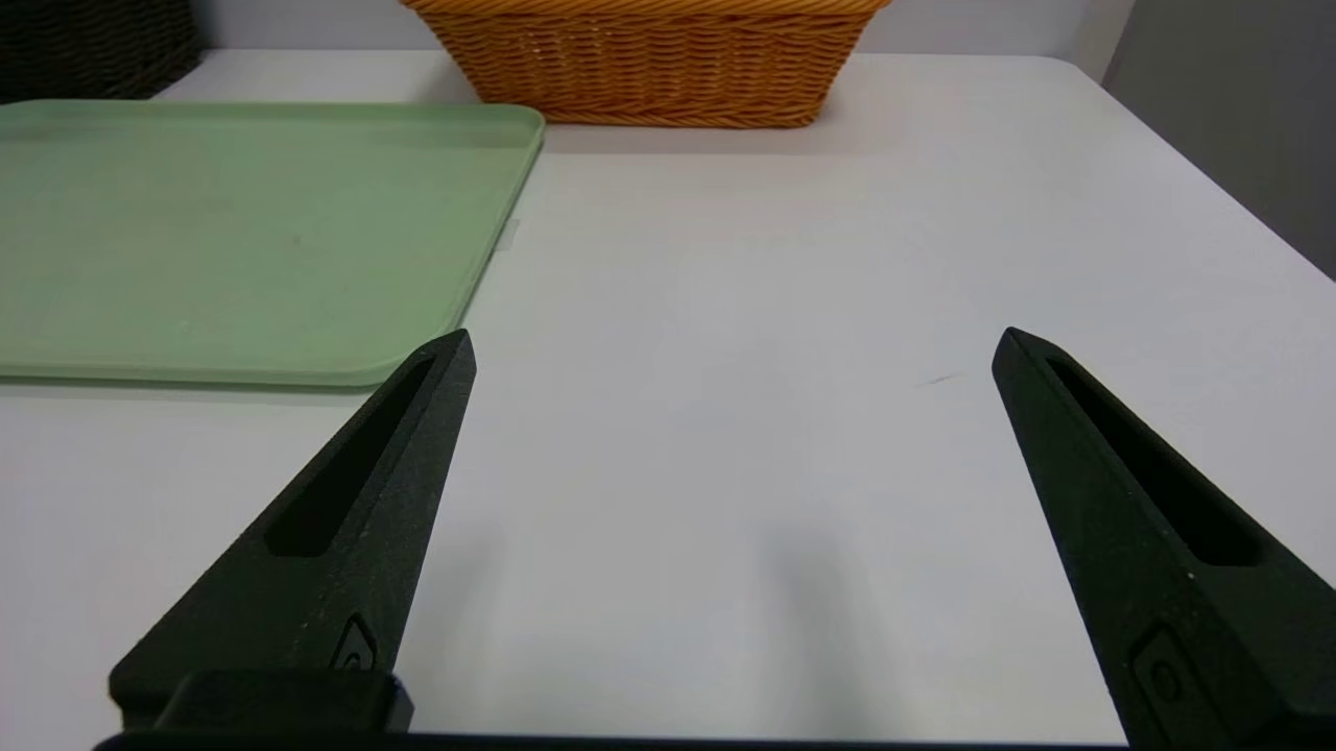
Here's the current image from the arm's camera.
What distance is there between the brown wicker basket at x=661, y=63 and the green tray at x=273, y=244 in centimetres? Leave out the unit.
24.1
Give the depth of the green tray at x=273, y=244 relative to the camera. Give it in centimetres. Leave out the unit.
33.3
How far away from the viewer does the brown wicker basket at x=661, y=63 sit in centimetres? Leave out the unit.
41.0
